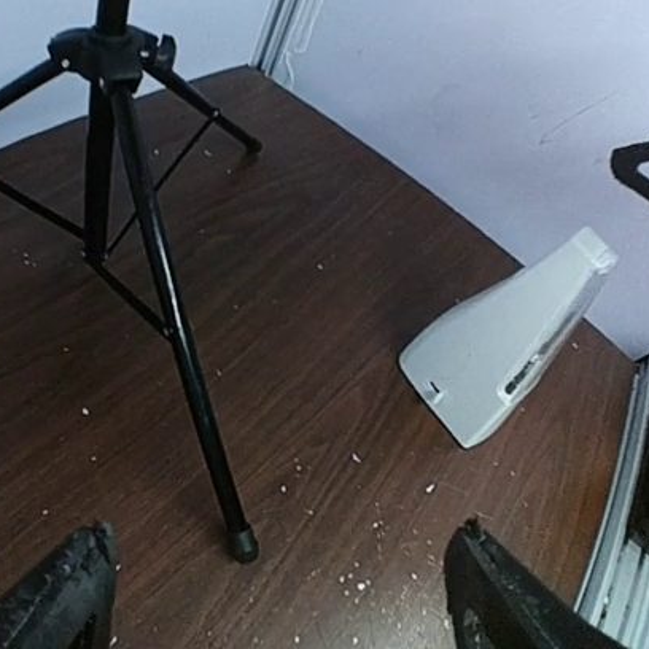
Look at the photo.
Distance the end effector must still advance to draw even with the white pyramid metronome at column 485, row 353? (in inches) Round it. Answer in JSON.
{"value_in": 11}

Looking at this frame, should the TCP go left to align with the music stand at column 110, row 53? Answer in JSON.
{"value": true}

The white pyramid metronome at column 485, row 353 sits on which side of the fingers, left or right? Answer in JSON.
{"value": "right"}

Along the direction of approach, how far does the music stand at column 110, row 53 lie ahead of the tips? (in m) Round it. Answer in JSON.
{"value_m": 0.24}

